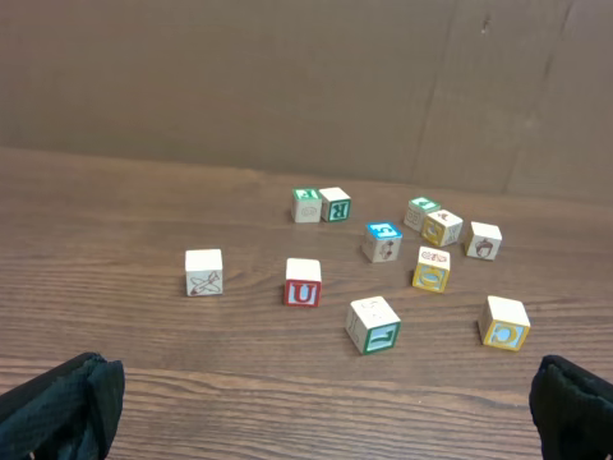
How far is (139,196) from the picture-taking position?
509 millimetres

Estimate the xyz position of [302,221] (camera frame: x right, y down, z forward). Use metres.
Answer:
(-0.005, -0.010, 0.487)

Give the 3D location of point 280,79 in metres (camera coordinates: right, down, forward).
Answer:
(-0.036, -0.205, 0.567)

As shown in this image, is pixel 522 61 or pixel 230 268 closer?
pixel 230 268

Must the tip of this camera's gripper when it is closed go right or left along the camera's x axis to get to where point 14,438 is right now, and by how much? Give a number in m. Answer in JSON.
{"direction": "left", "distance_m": 0.050}

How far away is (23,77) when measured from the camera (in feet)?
1.96

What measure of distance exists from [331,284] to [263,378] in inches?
4.98

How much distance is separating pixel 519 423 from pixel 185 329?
0.822 ft

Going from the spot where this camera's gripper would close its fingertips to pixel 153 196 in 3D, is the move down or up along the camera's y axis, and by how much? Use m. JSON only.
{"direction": "up", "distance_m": 0.076}

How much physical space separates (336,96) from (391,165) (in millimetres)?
130

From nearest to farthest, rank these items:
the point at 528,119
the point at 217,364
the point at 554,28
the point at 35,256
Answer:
the point at 217,364, the point at 35,256, the point at 554,28, the point at 528,119

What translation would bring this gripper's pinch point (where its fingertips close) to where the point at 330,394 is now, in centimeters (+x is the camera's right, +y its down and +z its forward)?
(1.6, 7.9, 19.0)

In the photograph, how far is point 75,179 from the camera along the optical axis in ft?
1.75

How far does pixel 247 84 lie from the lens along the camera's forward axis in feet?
1.89

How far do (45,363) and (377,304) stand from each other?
241 mm

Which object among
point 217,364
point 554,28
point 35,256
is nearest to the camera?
point 217,364

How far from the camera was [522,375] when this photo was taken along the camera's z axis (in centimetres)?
31.6

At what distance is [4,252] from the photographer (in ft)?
1.28

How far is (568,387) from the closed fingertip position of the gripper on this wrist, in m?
0.05

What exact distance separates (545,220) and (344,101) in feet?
1.05

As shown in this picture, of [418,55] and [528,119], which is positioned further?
[528,119]

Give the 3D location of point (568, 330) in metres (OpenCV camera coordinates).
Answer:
(0.236, 0.090, 0.365)

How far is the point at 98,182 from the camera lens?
0.53 m

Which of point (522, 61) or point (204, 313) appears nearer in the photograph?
point (204, 313)

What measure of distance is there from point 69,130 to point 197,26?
0.26 metres

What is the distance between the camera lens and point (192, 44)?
554 millimetres

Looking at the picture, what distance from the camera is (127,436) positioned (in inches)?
9.71
